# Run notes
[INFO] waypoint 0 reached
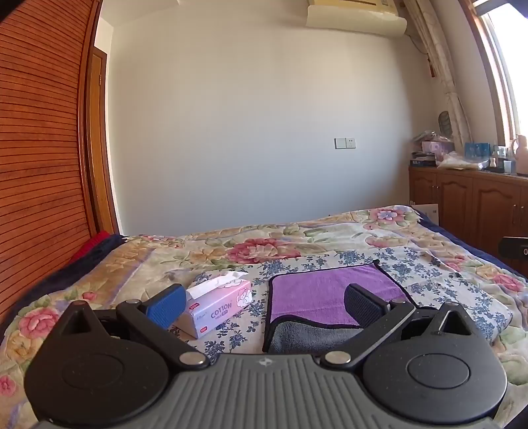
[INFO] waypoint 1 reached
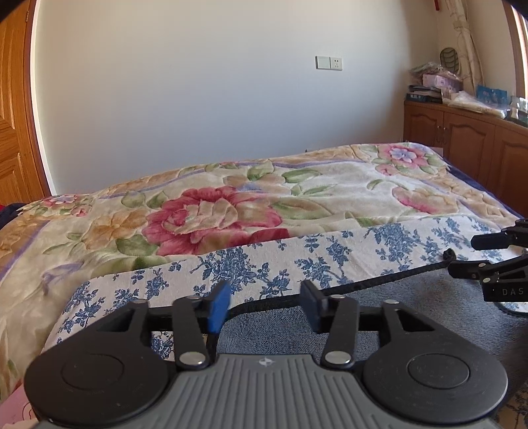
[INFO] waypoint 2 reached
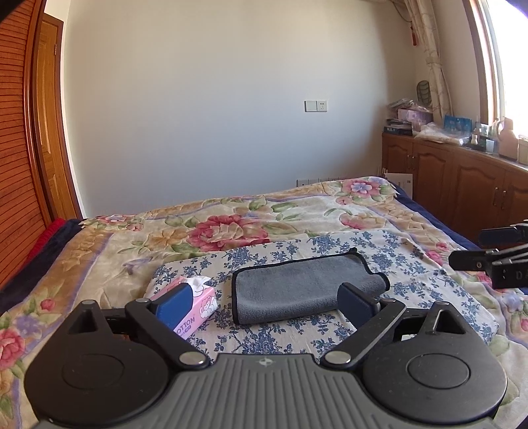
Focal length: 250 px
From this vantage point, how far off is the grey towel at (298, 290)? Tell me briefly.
Roughly 0.4 m.
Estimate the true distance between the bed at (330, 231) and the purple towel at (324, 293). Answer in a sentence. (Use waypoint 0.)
I get 0.5 m.
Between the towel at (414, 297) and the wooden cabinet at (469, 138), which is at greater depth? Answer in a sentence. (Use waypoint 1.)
The wooden cabinet is deeper.
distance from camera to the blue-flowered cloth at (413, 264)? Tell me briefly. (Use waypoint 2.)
Somewhere near 0.5 m.
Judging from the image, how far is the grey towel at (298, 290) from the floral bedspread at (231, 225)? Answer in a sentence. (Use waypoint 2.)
I'd say 0.4 m.
